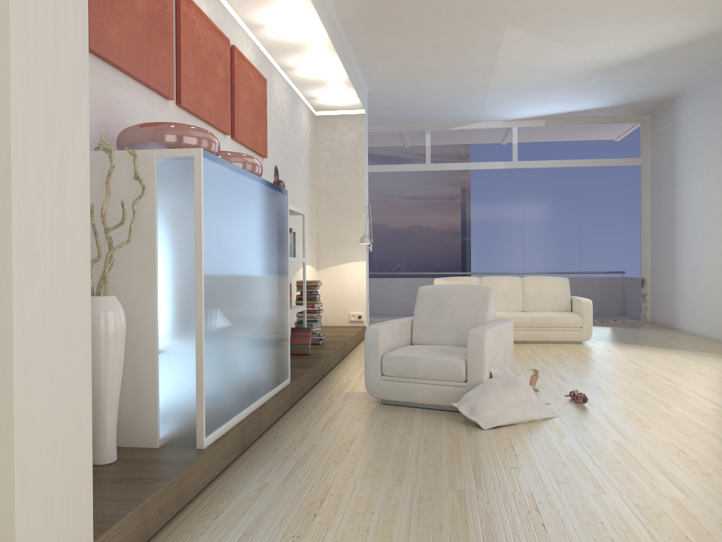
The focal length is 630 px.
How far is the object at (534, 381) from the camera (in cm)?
510.0
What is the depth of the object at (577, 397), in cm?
462.1
